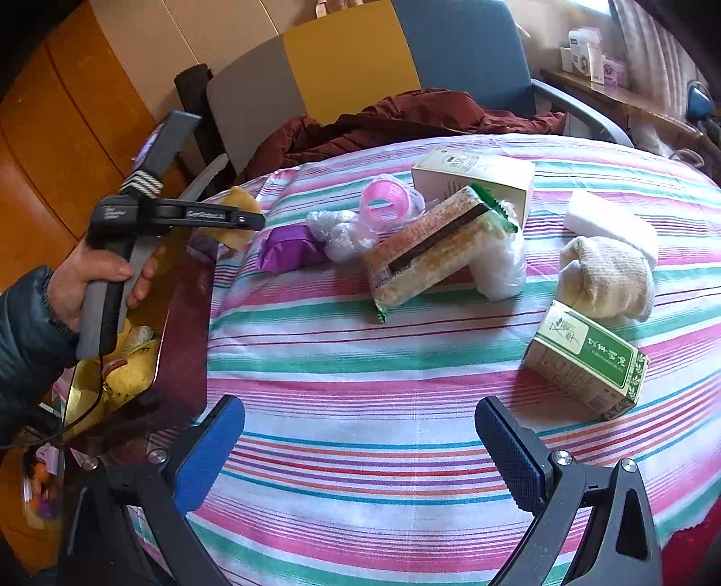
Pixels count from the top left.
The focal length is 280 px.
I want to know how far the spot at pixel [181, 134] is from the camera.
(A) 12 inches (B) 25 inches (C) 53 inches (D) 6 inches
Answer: D
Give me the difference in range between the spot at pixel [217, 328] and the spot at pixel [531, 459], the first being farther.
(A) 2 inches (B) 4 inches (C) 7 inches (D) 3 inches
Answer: C
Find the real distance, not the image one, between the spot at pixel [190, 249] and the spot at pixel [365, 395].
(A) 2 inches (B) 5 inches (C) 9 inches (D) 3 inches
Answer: C
